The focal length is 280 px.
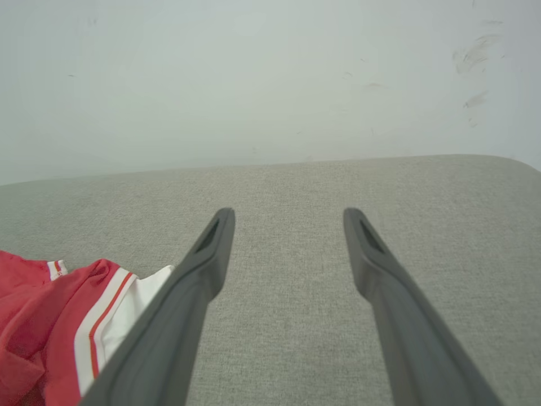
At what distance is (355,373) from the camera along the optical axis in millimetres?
186

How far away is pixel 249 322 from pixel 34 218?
1.272 ft

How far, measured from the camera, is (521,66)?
47.7 cm

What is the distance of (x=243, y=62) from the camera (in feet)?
1.80

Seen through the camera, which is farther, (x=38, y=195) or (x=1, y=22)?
(x=1, y=22)

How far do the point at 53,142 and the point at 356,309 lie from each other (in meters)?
0.83

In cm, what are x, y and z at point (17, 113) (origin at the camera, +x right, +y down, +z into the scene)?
(-62.1, -22.1, 68.2)

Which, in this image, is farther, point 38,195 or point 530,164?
point 530,164

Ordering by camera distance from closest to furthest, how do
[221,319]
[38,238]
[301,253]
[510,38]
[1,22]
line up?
1. [221,319]
2. [301,253]
3. [38,238]
4. [510,38]
5. [1,22]

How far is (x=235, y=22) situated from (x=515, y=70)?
542 millimetres

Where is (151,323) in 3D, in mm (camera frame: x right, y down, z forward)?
(-27, 28, 64)

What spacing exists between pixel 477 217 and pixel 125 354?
0.34m

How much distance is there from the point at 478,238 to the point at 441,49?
40.6 centimetres

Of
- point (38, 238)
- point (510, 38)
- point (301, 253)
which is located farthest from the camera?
point (510, 38)

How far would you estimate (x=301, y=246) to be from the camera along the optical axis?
0.28 meters

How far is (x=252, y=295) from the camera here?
0.804 feet

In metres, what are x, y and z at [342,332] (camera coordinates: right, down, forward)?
(0.055, 0.100, 0.208)

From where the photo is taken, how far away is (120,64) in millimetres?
582

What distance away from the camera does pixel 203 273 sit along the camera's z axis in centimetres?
8.1

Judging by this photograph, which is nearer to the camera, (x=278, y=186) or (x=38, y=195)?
(x=278, y=186)

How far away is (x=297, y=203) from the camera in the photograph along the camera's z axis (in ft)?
1.13

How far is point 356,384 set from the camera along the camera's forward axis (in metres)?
0.18

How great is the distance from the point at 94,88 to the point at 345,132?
567mm
